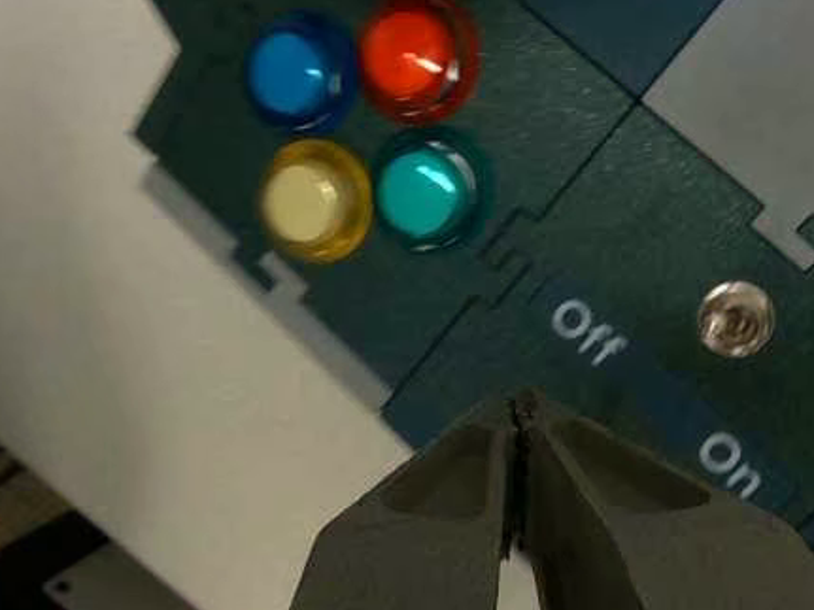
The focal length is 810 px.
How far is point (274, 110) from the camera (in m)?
0.211
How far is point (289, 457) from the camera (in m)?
0.335
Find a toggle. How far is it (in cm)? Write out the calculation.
Location: (735, 321)
Edges: (697, 319), (775, 319)
Apparent size = 775 - 697 = 78 px
Real size ~ 1.7 cm
Distance from the camera = focal length * real size / apparent size = 810 * 1.7 / 78 = 17.7 cm
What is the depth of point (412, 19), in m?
0.194
